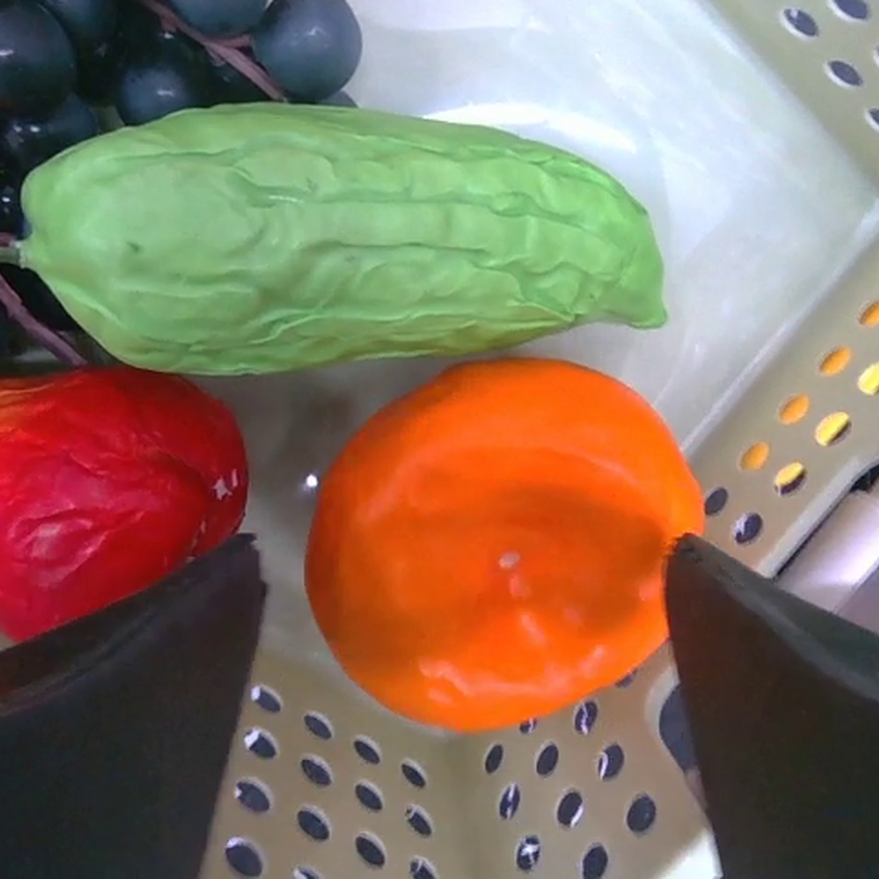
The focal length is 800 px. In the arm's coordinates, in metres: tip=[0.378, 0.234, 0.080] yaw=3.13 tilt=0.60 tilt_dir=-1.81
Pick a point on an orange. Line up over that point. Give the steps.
Orange: pixel (491, 531)
Where the gripper would land: (461, 549)
Error right in the image ~ 0.003 m
Error up in the image ~ 0.008 m
Image right, in the arm's axes = (cos(yaw), sin(yaw)) = (cos(3.13), sin(3.13)) = (-1.000, 0.012)
Image up, in the arm's axes = (-sin(yaw), cos(yaw)) = (-0.012, -1.000)
Move = error right * image right + error up * image up = 0.003 * (-1.000, 0.012) + 0.008 * (-0.012, -1.000) = (-0.003, -0.008) m
Target = tip + move = (0.378, 0.234) + (-0.003, -0.008) = (0.375, 0.226) m
Distance to move = sqrt((-0.003)**2 + (-0.008)**2) = 0.009 m
Lined up to begin with (within 0.02 m)? 0.009 < 0.02, so yes
